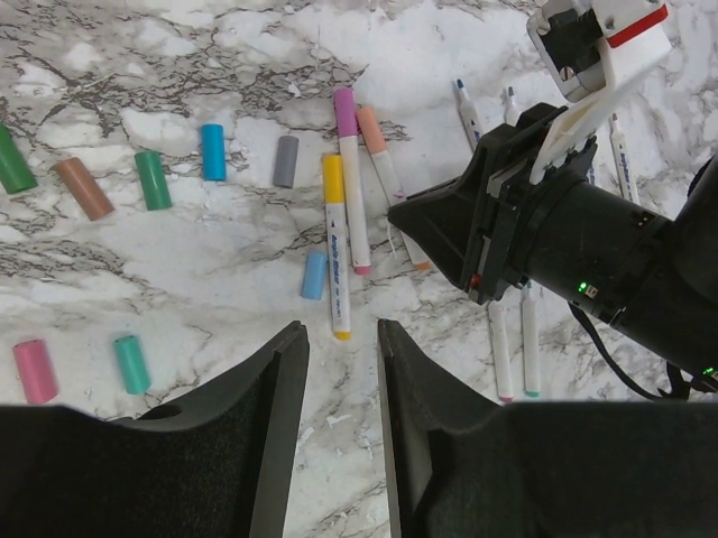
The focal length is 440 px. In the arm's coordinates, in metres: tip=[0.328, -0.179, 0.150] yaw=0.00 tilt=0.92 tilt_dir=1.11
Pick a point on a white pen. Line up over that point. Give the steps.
White pen: pixel (348, 129)
Spot straight below the gripper: (235, 289)
Gap right in the image: about 0.072 m
Gap up in the image: about 0.101 m
Image right, in the arm's axes = (cos(yaw), sin(yaw)) = (cos(0.00), sin(0.00)) = (1.000, 0.000)
Image up, in the arm's axes = (-sin(yaw), cos(yaw)) = (0.000, 1.000)
Move = gap right * image right + gap up * image up = 0.072 * (1.000, 0.000) + 0.101 * (0.000, 1.000) = (0.072, 0.101) m
Goal = tip + move = (0.328, -0.179) + (0.072, 0.101) = (0.400, -0.078) m
Distance to move = sqrt(0.072^2 + 0.101^2) = 0.124 m
Lined up before moving (within 0.02 m)? 0.124 >= 0.02, so no
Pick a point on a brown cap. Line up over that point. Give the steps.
Brown cap: pixel (71, 170)
Spot straight below the gripper: (235, 289)
Gap right in the image: about -0.080 m
Gap up in the image: about 0.064 m
Image right, in the arm's axes = (cos(yaw), sin(yaw)) = (cos(0.00), sin(0.00)) = (1.000, 0.000)
Image up, in the arm's axes = (-sin(yaw), cos(yaw)) = (0.000, 1.000)
Move = gap right * image right + gap up * image up = -0.080 * (1.000, 0.000) + 0.064 * (0.000, 1.000) = (-0.080, 0.064) m
Goal = tip + move = (0.328, -0.179) + (-0.080, 0.064) = (0.248, -0.115) m
Distance to move = sqrt((-0.080)^2 + 0.064^2) = 0.102 m
Lined up before moving (within 0.02 m)? 0.102 >= 0.02, so no
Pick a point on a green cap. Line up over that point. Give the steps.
Green cap: pixel (148, 161)
Spot straight below the gripper: (235, 289)
Gap right in the image: about -0.046 m
Gap up in the image: about 0.071 m
Image right, in the arm's axes = (cos(yaw), sin(yaw)) = (cos(0.00), sin(0.00)) = (1.000, 0.000)
Image up, in the arm's axes = (-sin(yaw), cos(yaw)) = (0.000, 1.000)
Move = gap right * image right + gap up * image up = -0.046 * (1.000, 0.000) + 0.071 * (0.000, 1.000) = (-0.046, 0.071) m
Goal = tip + move = (0.328, -0.179) + (-0.046, 0.071) = (0.282, -0.108) m
Distance to move = sqrt((-0.046)^2 + 0.071^2) = 0.085 m
Lined up before moving (within 0.02 m)? 0.085 >= 0.02, so no
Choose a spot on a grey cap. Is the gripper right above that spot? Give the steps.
Grey cap: pixel (287, 148)
Spot straight below the gripper: (235, 289)
Gap right in the image: about 0.031 m
Gap up in the image: about 0.085 m
Image right, in the arm's axes = (cos(yaw), sin(yaw)) = (cos(0.00), sin(0.00)) = (1.000, 0.000)
Image up, in the arm's axes = (-sin(yaw), cos(yaw)) = (0.000, 1.000)
Move = gap right * image right + gap up * image up = 0.031 * (1.000, 0.000) + 0.085 * (0.000, 1.000) = (0.031, 0.085) m
Goal = tip + move = (0.328, -0.179) + (0.031, 0.085) = (0.359, -0.094) m
Distance to move = sqrt(0.031^2 + 0.085^2) = 0.090 m
Lined up (within 0.02 m)? 0.090 >= 0.02, so no
